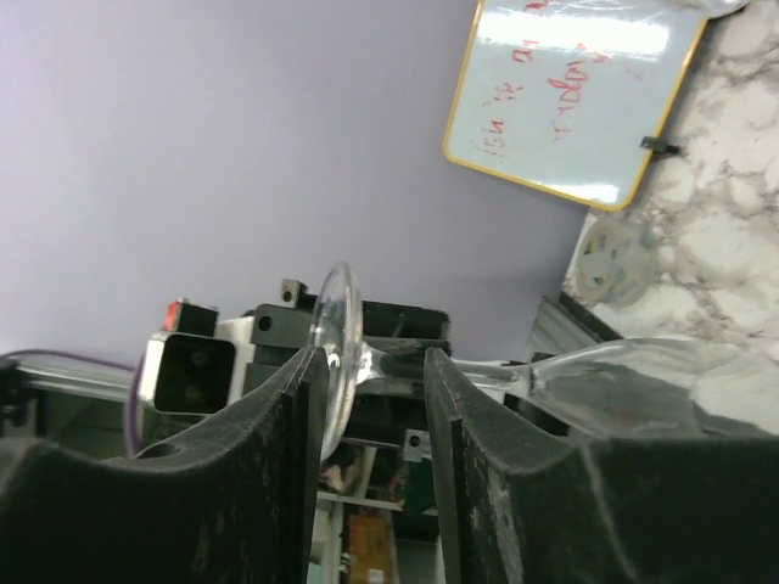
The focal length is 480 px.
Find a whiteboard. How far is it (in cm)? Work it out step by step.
Location: (566, 82)
Opposite edges: (466, 52), (666, 115)
Size in pixels = √((666 − 466)² + (115 − 52)²) = 210 px
True size ≈ 27.7 cm
Distance from the camera = focal length × true size / size in pixels = 480 × 27.7 / 210 = 63.3 cm
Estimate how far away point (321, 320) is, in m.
0.222
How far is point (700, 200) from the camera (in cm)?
50.6
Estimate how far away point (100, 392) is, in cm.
77.6
